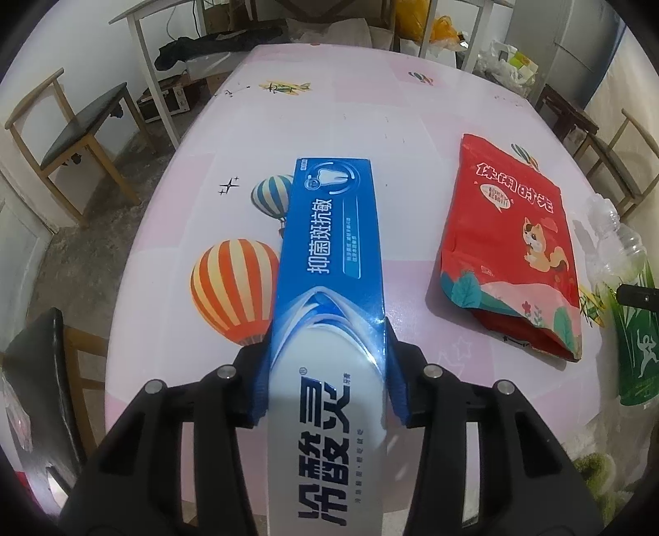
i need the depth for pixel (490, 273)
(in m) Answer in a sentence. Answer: Pixel (490, 273) sits about 0.137m away.
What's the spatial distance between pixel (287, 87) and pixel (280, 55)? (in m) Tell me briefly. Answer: ~0.187m
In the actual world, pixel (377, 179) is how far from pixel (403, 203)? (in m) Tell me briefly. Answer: Estimated: 0.028m.
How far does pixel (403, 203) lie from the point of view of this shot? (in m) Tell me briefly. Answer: 0.173m.
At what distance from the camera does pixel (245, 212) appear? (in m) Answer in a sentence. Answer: That's 0.162m.
